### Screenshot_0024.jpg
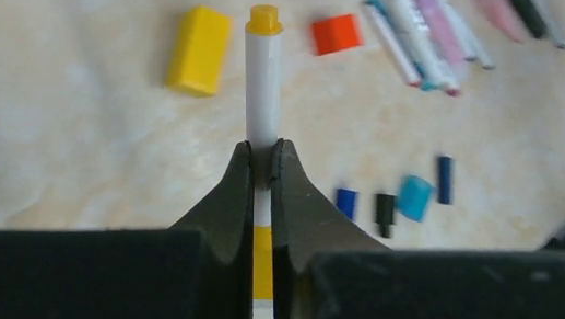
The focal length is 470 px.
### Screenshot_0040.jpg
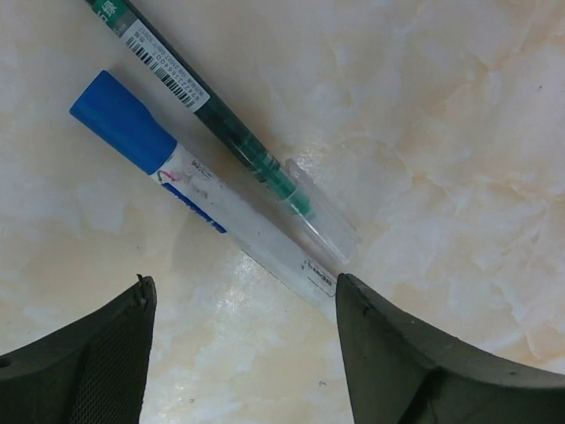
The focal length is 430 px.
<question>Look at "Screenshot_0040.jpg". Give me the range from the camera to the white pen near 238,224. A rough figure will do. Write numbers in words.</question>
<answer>Fifteen centimetres.</answer>
